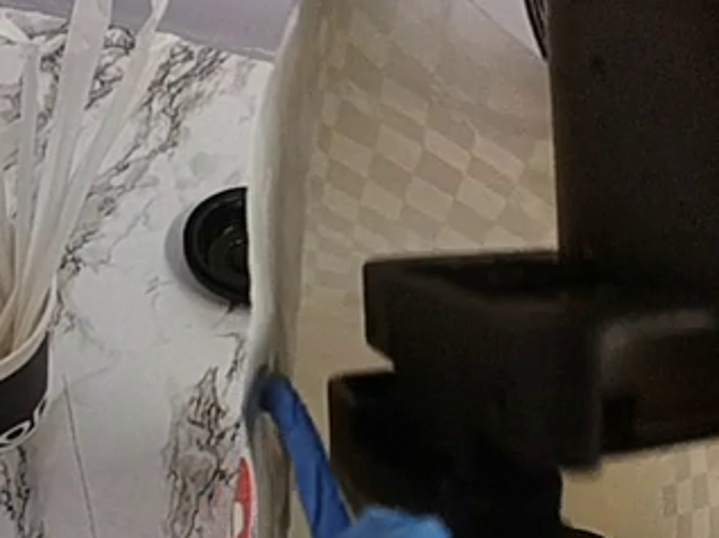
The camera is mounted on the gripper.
The spot at pixel <231, 279> appears at a camera distance of 460 mm.
A straight line from the spot at pixel <229, 408> to the spot at pixel <50, 270> would be 153 mm long.
From the lens, the spot at pixel <48, 505> is about 356 mm away.
In camera coordinates, the spot at pixel <50, 270> has a depth of 302 mm.
How much farther the spot at pixel <12, 534> is than the spot at pixel <683, 25> from the camera: 260 mm.
Between the spot at pixel <460, 498> and the spot at pixel <229, 408>, the one more in the foreground is the spot at pixel <460, 498>.
The real-world distance between the spot at pixel <12, 534> and the spot at pixel <231, 279> is approximately 200 mm.
